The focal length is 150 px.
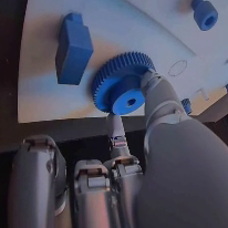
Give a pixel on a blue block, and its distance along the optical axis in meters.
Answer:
[73, 45], 0.068 meters

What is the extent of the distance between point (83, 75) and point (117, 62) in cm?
3.0

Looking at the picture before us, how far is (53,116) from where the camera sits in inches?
6.14

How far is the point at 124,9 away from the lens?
8.8cm

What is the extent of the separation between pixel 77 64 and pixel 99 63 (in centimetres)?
4.6

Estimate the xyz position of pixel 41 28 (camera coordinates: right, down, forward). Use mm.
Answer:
(-44, -41, 82)

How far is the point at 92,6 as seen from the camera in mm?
81

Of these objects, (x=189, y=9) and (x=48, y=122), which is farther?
(x=48, y=122)

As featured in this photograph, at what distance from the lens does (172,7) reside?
80mm

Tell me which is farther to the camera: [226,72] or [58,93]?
[226,72]

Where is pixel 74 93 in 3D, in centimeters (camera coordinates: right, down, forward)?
(-3.7, -1.6, 14.0)

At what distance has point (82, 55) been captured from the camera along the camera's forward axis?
0.073 meters

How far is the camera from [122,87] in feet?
0.420

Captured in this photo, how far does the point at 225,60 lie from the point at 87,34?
0.193m

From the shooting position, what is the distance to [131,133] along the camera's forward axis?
0.299 m

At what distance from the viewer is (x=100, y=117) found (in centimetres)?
19.2

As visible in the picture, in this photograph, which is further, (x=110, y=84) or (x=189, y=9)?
(x=110, y=84)

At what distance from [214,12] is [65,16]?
84mm
